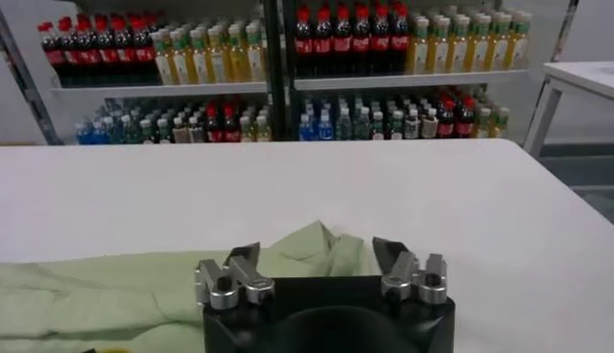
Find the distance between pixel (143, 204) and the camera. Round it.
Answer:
44 cm, roughly.
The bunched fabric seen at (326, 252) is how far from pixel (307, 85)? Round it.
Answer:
It's about 97 cm.
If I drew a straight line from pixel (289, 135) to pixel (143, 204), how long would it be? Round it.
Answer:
Close to 88 cm.
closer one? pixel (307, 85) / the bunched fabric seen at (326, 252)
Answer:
the bunched fabric seen at (326, 252)
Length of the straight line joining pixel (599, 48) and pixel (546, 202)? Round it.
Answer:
Straight line: 189 cm.
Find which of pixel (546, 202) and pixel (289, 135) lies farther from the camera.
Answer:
Pixel (289, 135) sits farther back.
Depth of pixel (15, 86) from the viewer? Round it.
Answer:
192 cm from the camera.
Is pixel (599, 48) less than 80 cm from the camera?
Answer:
Nope.
